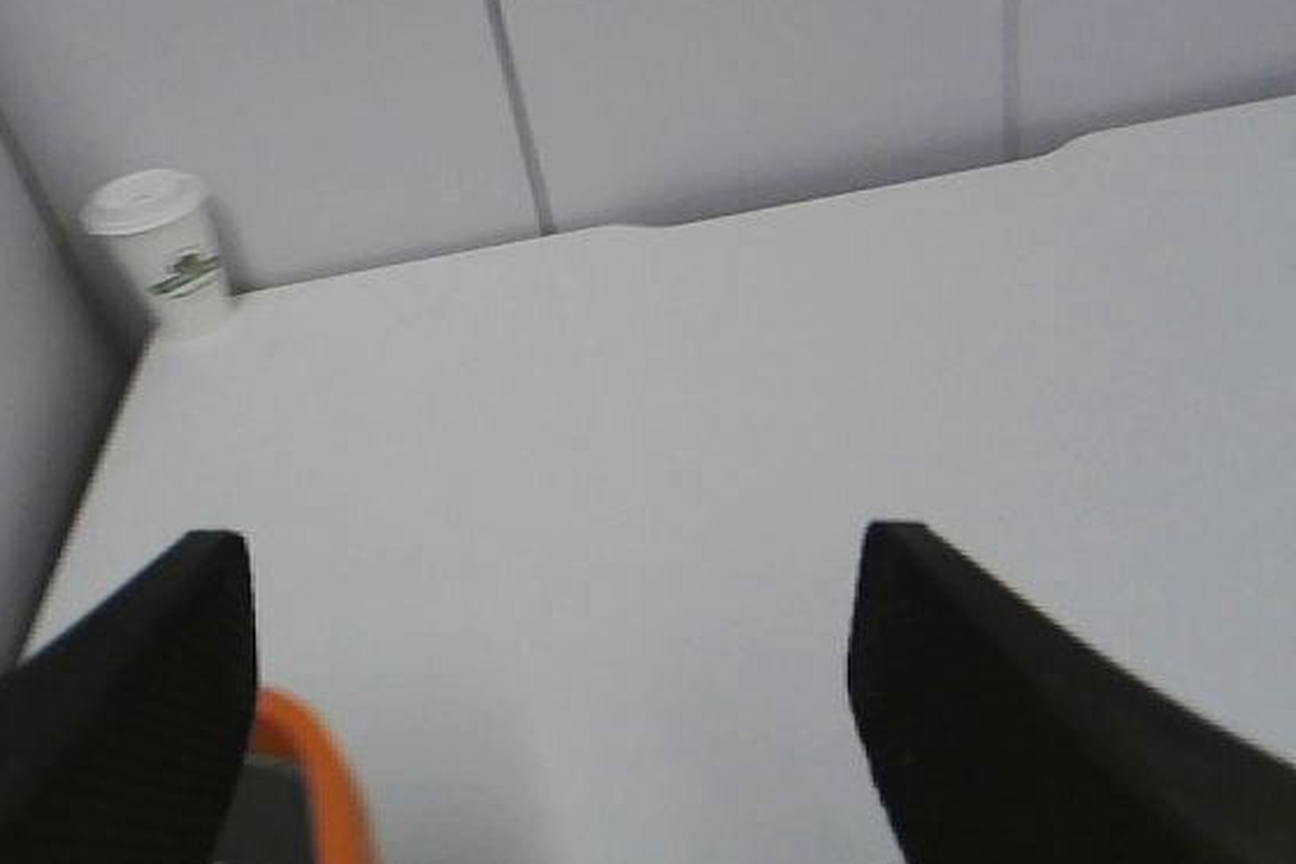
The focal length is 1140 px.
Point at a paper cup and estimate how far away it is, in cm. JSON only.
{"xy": [166, 254], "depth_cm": 91.2}
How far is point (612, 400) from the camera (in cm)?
77.1
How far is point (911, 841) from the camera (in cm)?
10.6
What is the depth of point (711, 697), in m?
0.555
